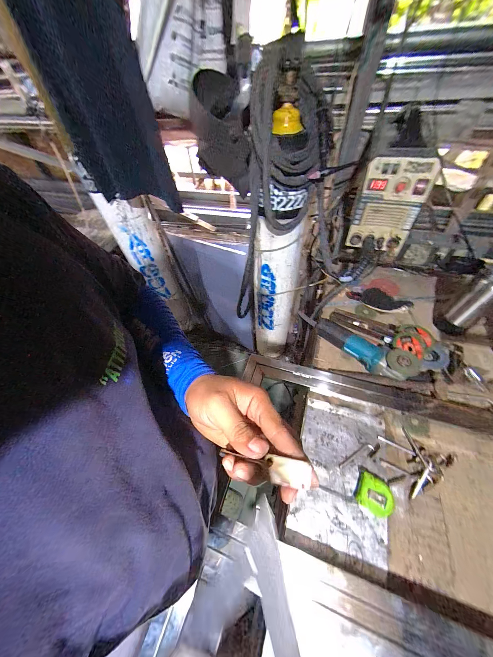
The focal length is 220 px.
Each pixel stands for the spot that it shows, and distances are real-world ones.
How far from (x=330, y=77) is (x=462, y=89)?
0.41 meters

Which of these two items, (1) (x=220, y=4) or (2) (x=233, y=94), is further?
(2) (x=233, y=94)

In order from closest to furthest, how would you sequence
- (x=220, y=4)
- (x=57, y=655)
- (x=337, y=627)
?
(x=57, y=655)
(x=337, y=627)
(x=220, y=4)

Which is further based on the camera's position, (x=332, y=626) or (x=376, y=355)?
(x=376, y=355)

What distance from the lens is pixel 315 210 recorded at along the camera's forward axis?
101.0 cm

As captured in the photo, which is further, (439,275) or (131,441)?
(439,275)

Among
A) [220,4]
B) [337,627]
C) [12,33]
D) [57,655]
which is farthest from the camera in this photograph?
[12,33]

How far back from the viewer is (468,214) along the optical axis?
1.25 meters

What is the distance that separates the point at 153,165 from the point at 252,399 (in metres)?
0.96

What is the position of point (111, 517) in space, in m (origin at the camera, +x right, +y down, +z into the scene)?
(-0.105, 0.147, 0.173)

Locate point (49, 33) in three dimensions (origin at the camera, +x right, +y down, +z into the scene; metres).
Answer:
(-0.534, -0.799, 0.604)

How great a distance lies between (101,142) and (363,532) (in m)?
1.36

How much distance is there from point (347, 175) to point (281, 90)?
0.34 m

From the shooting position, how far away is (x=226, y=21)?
1.980ft

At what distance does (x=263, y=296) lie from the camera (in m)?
1.13

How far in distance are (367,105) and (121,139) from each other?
853 millimetres

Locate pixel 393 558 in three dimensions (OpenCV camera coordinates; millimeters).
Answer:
(276, 433, 419)

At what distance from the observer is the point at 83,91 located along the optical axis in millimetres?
696

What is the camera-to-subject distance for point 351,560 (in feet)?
1.39

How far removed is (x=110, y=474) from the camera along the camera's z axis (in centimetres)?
17.7

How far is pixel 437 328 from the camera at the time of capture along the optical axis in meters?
0.72

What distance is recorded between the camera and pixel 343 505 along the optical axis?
0.47 meters

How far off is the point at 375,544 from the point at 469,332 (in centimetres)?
64.7
